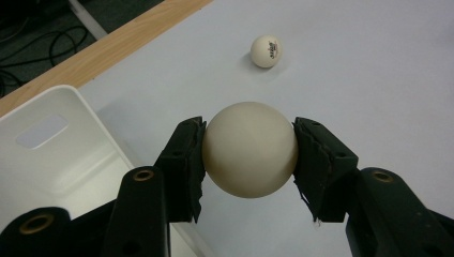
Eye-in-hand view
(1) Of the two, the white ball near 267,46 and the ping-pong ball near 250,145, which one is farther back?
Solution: The white ball.
